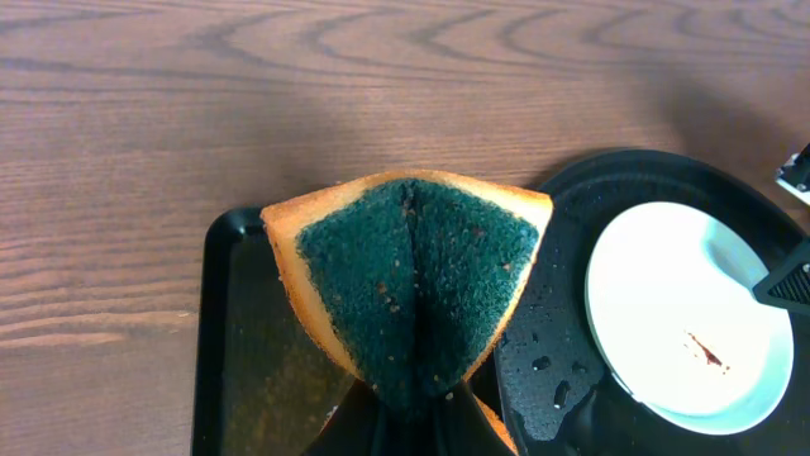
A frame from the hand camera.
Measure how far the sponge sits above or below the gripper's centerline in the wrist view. 3.6 cm up
